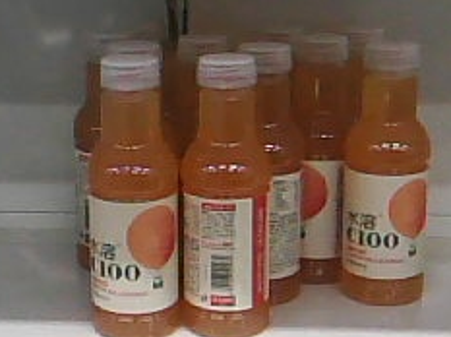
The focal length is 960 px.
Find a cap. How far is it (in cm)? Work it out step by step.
Pixel: (223, 70)
Opposite edges: (198, 70), (256, 70)
Size in the image = 256 - 198 = 58 px
True size: about 3.8 cm
Depth = focal length * true size / size in the image = 960 * 3.8 / 58 = 62.9 cm
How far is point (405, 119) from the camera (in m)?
0.699
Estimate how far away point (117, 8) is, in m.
0.839
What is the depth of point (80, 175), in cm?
77.6
